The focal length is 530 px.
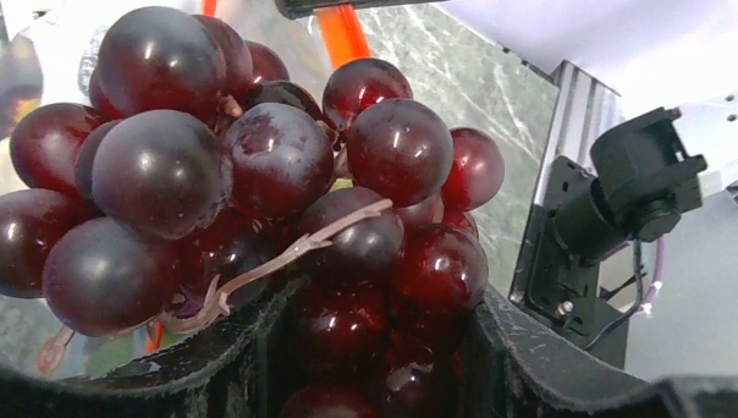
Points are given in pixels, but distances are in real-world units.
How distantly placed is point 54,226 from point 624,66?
0.701m

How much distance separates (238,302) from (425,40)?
1.722 ft

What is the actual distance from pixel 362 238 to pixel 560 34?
0.646 metres

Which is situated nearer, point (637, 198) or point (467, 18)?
point (637, 198)

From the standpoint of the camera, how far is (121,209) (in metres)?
0.105

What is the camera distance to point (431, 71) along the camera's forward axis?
566 millimetres

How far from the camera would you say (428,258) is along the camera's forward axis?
0.114 metres

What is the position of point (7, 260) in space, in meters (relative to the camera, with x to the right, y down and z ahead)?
(-0.071, 0.010, 0.109)

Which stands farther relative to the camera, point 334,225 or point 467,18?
point 467,18

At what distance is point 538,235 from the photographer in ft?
1.599

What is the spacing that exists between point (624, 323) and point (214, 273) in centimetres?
45.4

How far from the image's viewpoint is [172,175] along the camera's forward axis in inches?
4.09

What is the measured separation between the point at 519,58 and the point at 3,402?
0.731 meters

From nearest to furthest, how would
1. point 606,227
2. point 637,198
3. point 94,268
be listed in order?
point 94,268 < point 637,198 < point 606,227

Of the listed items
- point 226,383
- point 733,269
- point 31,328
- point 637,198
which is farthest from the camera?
point 733,269

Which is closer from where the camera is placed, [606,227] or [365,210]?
[365,210]

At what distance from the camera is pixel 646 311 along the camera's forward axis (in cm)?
48.8

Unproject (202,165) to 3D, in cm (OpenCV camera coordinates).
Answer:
(-3.3, -0.9, 10.7)

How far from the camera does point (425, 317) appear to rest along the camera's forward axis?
0.377 ft

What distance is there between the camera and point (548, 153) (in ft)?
1.861

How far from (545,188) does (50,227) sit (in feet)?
1.592

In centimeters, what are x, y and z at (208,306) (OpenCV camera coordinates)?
(-3.5, 2.1, 11.7)

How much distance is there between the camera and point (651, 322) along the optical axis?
1.604 feet
